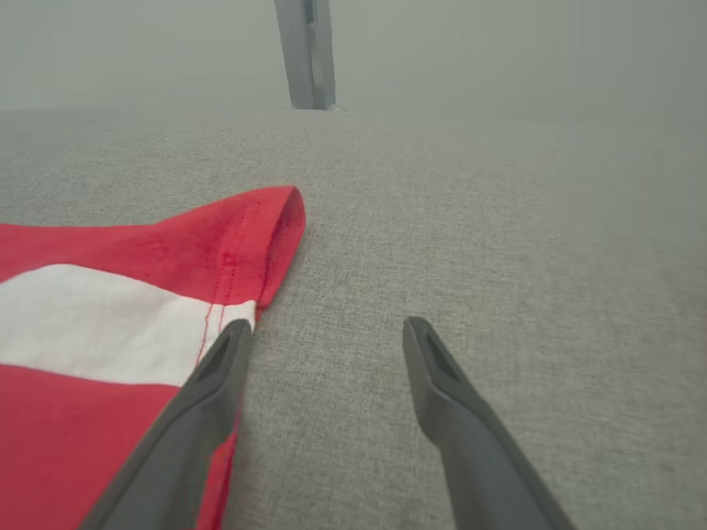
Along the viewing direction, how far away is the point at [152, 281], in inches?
The point at [152, 281] sits 4.8 in from the camera.
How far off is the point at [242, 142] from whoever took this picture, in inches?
Along the camera's viewing axis, the point at [242, 142] is 9.9 in out.
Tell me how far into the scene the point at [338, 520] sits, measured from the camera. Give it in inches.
The estimated depth of the point at [338, 520] from the camera is 4.0 in.
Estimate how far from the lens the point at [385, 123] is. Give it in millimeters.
From the lens, the point at [385, 123] is about 269 mm away.
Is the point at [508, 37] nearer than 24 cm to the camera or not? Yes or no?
no
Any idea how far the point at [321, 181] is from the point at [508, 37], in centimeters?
The distance from the point at [321, 181] to the point at [508, 37] is 33.5 cm.
